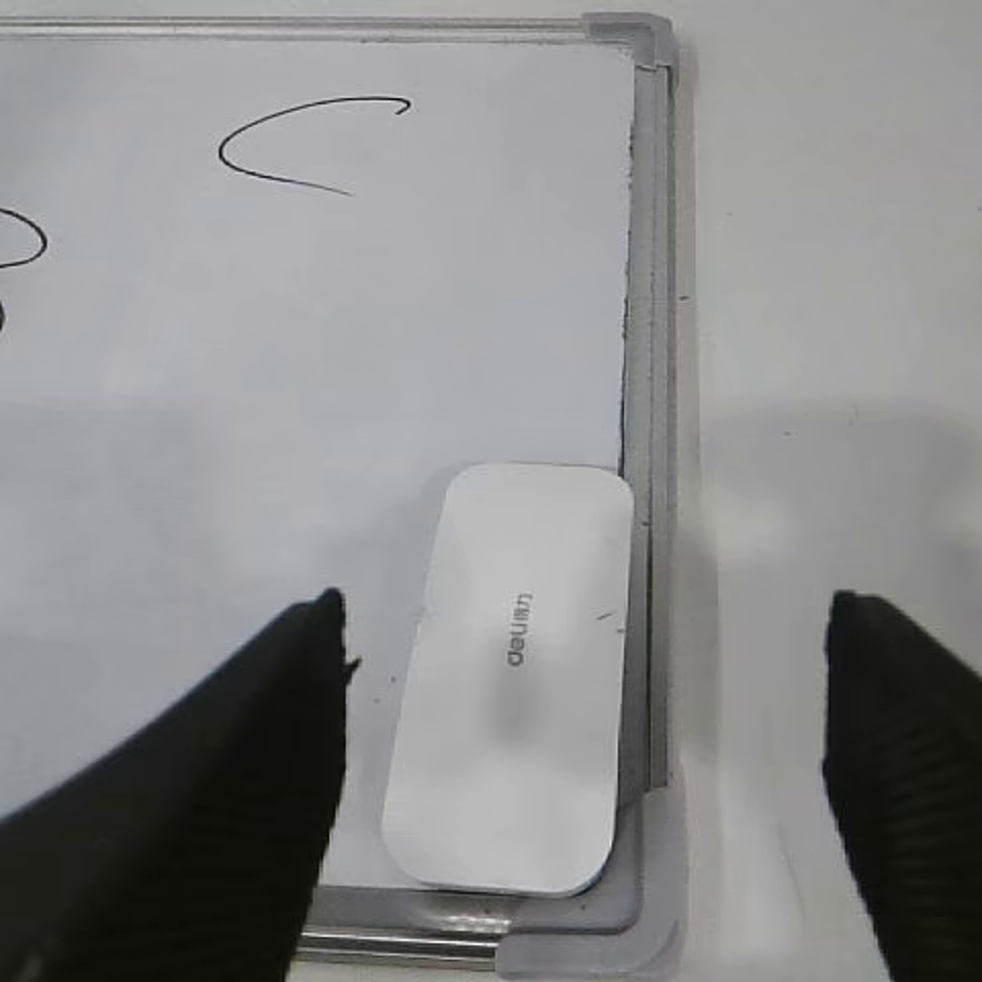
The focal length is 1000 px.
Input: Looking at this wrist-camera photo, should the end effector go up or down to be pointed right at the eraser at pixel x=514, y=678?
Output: down
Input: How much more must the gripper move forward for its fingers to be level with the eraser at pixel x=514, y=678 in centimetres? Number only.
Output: 13.6
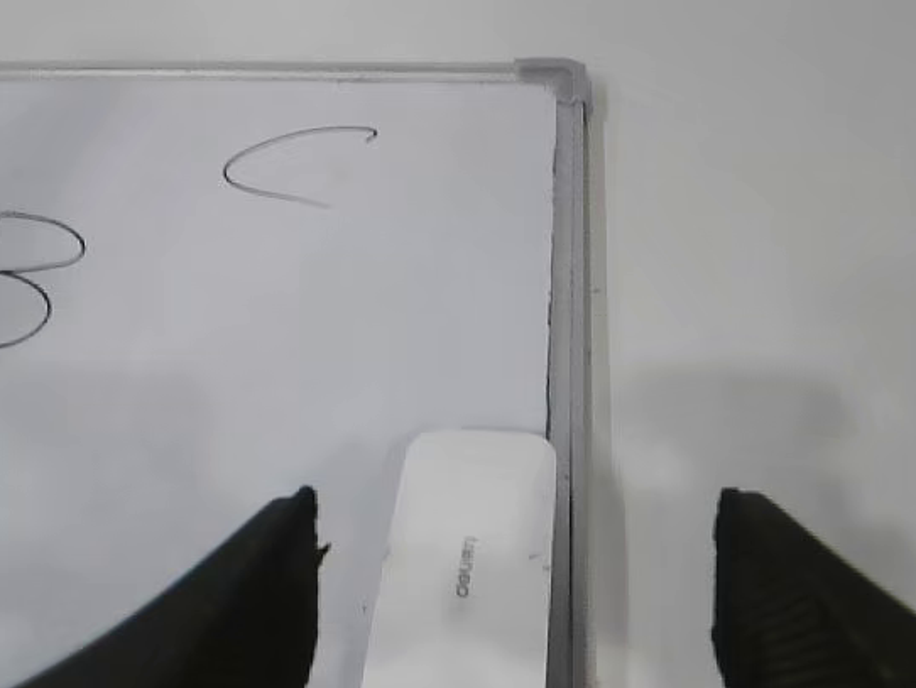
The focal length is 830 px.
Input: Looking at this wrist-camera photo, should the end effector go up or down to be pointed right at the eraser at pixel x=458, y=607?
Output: down
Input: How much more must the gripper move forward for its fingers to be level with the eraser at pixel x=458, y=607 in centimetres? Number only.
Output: 13.5
